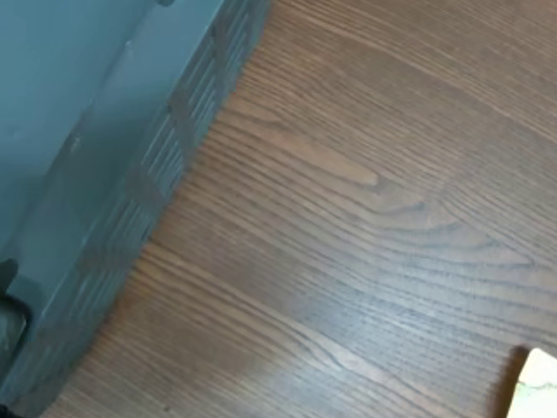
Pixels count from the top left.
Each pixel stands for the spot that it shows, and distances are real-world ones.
### Between point (118, 153) and point (271, 238), what's the distance? Tell me briefly.
The estimated distance from point (271, 238) to point (118, 153) is 7.8 inches.

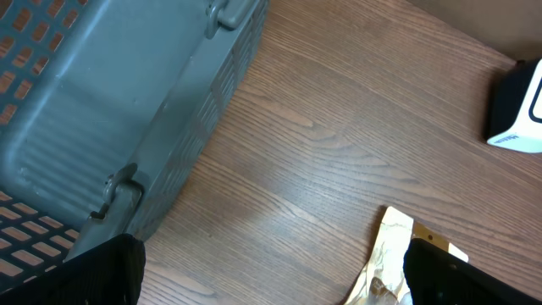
### Between point (108, 14) and point (50, 26), what's the distance? Tell me briefly.
The estimated distance from point (50, 26) to point (108, 14) is 3.2 inches.

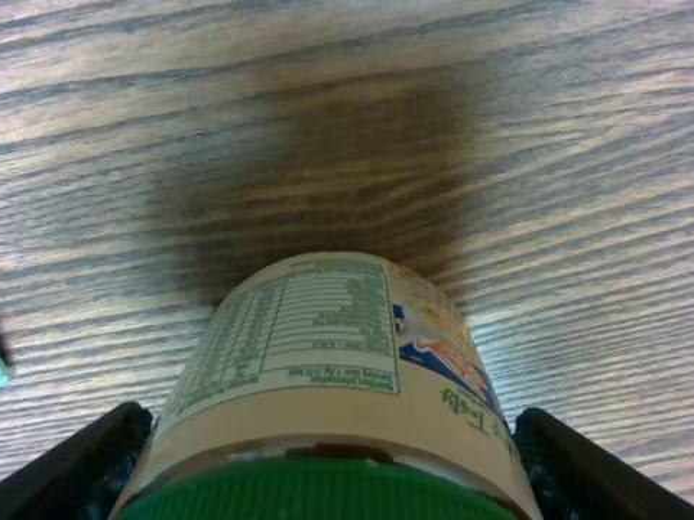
### Between point (636, 122) and point (168, 341), what's the distance? Tell me briefly.
The estimated distance from point (168, 341) to point (636, 122) is 4.7 inches.

